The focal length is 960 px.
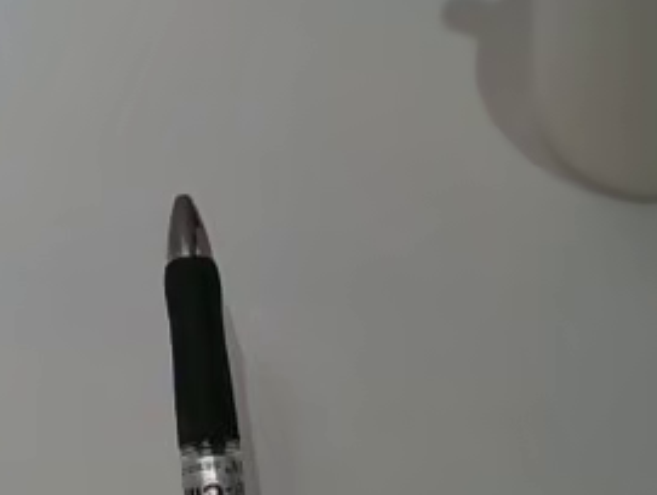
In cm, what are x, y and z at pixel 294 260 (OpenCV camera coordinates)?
(-0.9, 0.3, 24.0)

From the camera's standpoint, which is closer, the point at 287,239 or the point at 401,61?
the point at 287,239

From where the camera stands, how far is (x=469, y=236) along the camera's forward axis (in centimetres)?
24.7

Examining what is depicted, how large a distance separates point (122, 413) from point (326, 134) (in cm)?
9.1

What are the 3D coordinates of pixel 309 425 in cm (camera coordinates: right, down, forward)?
(-0.5, 4.1, 22.4)

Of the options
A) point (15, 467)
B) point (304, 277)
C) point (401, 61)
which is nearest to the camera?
point (15, 467)

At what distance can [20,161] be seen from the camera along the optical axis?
9.71 inches

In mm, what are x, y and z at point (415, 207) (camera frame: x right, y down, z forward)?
(21, -10, 249)

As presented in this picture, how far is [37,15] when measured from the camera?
0.27m

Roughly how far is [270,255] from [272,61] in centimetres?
5.9

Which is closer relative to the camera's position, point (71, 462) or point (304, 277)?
point (71, 462)

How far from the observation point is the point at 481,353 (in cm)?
23.5

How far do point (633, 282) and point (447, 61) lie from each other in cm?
7.6

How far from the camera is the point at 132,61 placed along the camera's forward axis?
261 mm

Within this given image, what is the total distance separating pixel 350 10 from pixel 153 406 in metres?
0.12

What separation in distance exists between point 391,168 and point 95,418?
9.9cm

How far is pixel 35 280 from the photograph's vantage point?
0.765 ft

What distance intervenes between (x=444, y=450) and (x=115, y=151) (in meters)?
0.11

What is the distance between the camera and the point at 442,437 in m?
0.23

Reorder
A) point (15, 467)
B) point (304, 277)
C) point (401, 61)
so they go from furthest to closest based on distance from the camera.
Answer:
1. point (401, 61)
2. point (304, 277)
3. point (15, 467)

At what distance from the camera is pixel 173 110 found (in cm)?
25.5

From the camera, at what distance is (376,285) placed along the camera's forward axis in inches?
9.42

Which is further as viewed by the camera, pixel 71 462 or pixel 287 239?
pixel 287 239
